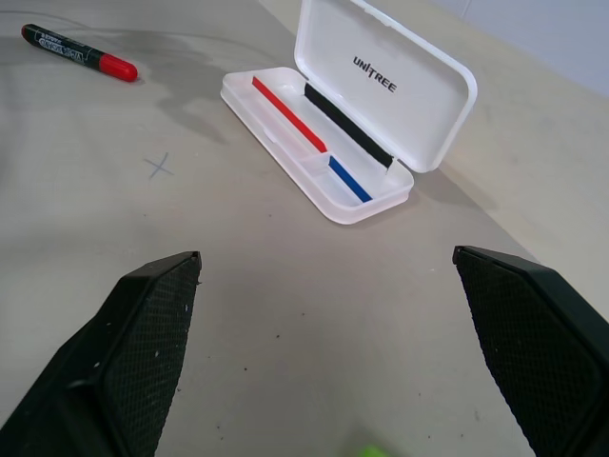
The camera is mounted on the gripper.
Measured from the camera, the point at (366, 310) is 22.0 centimetres away.
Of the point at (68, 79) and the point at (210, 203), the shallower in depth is the point at (210, 203).
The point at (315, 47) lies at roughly 35.7 centimetres from the camera.
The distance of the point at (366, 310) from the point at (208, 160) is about 16.7 centimetres.
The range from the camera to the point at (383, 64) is 29.2 centimetres.
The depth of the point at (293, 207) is 27.0 centimetres.
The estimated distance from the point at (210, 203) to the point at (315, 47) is 19.8 centimetres.
